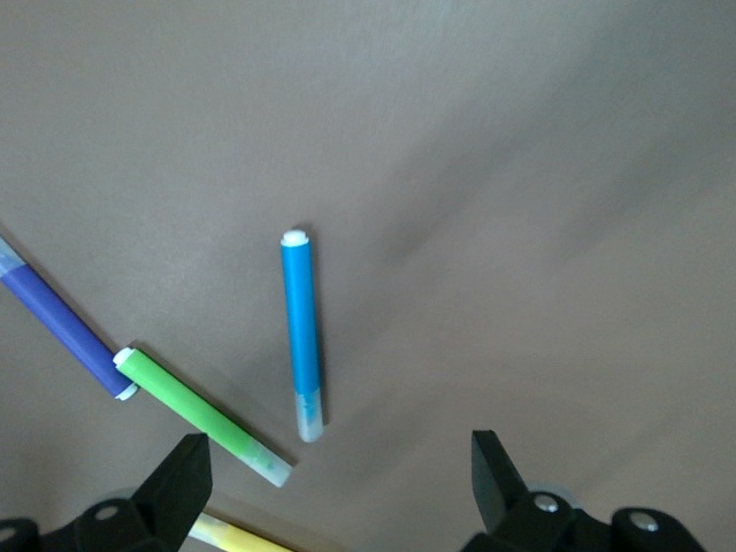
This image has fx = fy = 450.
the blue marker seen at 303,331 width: 0.017 m.
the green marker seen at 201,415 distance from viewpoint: 0.275 m.
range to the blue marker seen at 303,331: 0.257 m.
